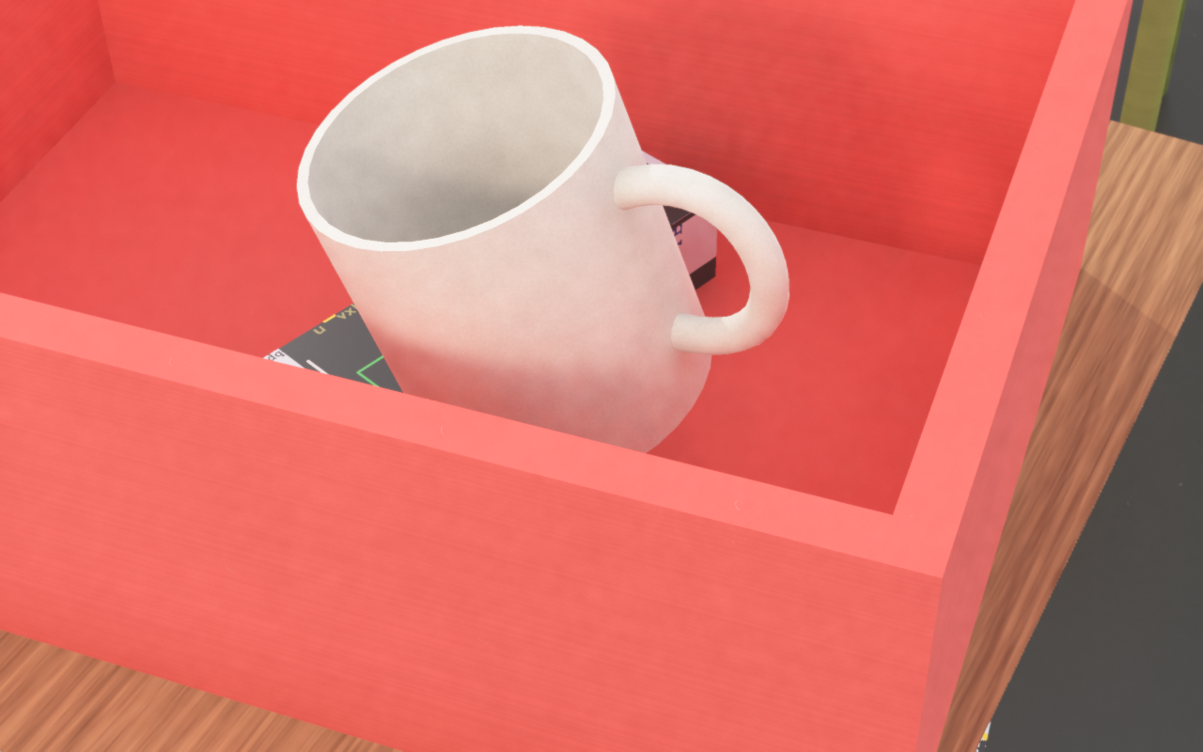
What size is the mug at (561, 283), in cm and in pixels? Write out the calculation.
Actual size ≈ 12.3 cm
Endpoints: (366, 81), (687, 412)
Apparent size = √((687 − 366)² + (412 − 81)²) = 461 px
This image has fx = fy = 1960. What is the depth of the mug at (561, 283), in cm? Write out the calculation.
Distance from the camera = focal length × actual size / apparent size = 1960 × 12.3 / 461 = 52.3 cm
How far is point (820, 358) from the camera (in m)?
0.629
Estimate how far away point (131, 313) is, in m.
0.651
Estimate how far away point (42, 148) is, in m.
0.714
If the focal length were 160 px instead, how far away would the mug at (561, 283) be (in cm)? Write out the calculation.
Distance from the camera = focal length × actual size / apparent size = 160 × 12.3 / 461 = 4.3 cm
